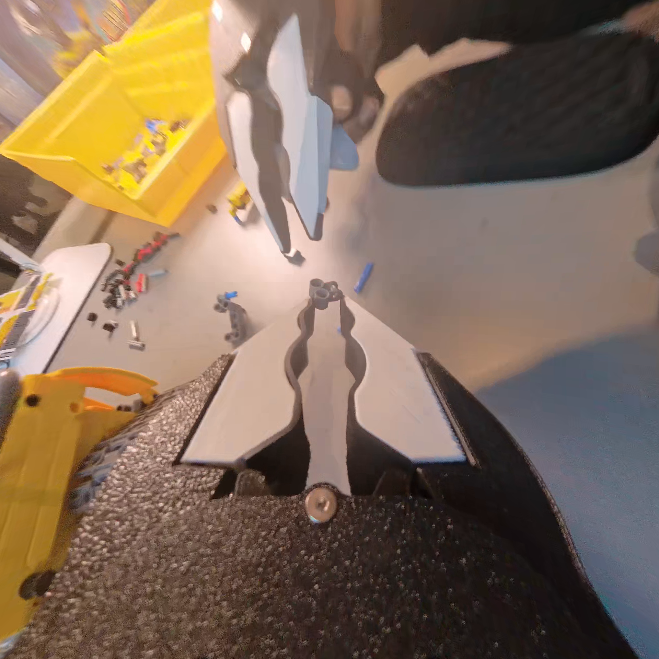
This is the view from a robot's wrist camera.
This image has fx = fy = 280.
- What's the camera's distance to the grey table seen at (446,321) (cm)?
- Roughly 17 centimeters
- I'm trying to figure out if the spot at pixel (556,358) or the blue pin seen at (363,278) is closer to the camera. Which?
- The spot at pixel (556,358)
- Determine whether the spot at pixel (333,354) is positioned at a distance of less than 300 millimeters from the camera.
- Yes
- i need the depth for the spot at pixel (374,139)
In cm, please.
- Roughly 27 centimeters
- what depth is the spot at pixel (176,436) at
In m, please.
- Roughly 0.07 meters
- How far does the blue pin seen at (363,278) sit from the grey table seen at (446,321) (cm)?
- Roughly 7 centimeters
